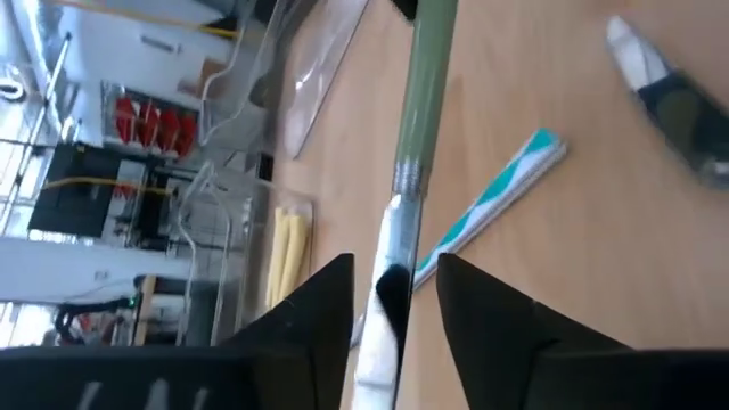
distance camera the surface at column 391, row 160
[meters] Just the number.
0.283
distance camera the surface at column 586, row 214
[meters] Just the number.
0.150
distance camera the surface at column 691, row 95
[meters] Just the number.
0.125
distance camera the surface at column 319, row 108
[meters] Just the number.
0.430
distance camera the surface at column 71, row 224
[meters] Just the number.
2.534
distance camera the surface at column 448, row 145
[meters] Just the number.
0.231
